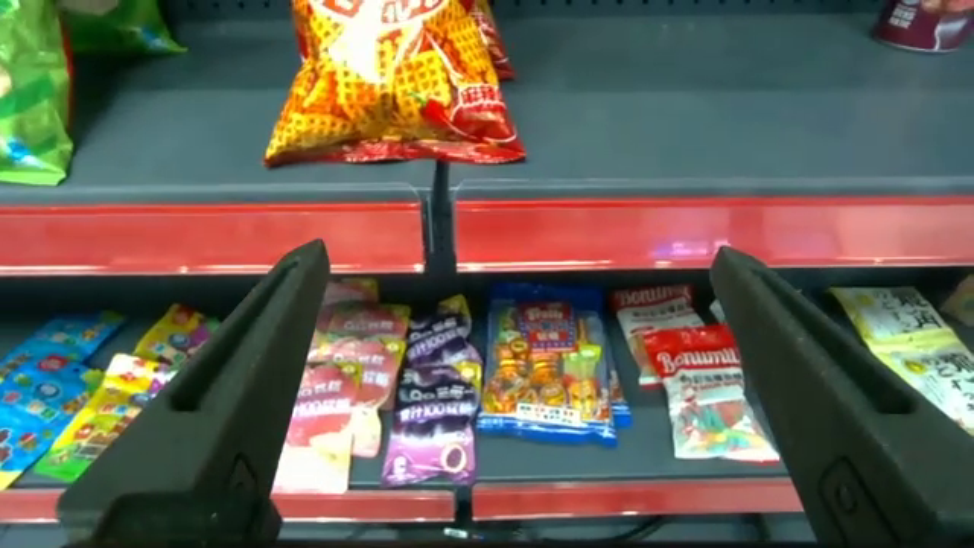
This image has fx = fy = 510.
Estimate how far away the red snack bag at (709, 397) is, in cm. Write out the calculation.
True size ≈ 13.9 cm
Edge pixels: (691, 328), (726, 457)
Size in the image = √((726 − 691)² + (457 − 328)²) = 134 px
Depth = focal length × true size ÷ size in the image = 510 × 13.9 ÷ 134 = 52.9 cm
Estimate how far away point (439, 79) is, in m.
0.233
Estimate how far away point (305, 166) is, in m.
0.256
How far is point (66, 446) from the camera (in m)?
0.504
